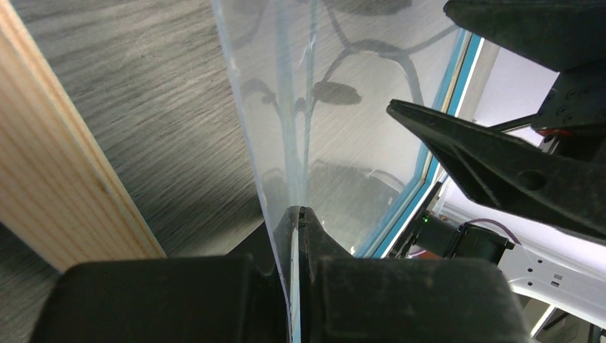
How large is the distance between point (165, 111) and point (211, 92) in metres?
0.01

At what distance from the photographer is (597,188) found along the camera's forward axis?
10.6cm

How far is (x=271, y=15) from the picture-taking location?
9.4 centimetres

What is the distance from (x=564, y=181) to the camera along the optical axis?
4.49 inches

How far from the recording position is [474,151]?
13.9 centimetres

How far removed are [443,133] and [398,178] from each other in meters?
0.18

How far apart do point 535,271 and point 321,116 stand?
1.473ft

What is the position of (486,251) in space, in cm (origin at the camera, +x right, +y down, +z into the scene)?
(28.2, 12.3, 47.2)

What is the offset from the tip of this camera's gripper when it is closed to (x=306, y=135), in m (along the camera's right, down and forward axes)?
(0.005, -0.035, -0.009)

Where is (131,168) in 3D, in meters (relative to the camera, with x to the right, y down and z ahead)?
(-0.045, -0.001, 0.081)

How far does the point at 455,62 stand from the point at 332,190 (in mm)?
201

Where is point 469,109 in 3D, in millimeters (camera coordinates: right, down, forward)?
(301, -112, 553)

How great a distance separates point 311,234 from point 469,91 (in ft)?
1.53

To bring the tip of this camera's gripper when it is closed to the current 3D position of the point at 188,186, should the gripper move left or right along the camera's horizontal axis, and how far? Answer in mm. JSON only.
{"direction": "left", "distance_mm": 34}

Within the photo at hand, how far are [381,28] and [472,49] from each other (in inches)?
7.02

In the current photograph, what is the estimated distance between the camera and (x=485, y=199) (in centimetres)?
17.0

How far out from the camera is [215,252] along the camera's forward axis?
0.410 ft

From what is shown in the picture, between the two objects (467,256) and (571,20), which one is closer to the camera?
(571,20)

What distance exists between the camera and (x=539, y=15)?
143mm

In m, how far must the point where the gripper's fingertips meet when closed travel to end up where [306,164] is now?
0.02

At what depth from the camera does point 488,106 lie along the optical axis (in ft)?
2.17

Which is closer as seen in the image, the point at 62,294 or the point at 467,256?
the point at 62,294

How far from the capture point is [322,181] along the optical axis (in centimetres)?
17.5

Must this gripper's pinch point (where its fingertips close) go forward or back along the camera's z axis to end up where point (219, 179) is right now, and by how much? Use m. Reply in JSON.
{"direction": "back", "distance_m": 0.040}

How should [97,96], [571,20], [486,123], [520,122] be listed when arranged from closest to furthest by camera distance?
[97,96]
[571,20]
[520,122]
[486,123]

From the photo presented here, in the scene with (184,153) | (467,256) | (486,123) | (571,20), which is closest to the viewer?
(184,153)

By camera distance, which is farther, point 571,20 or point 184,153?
point 571,20
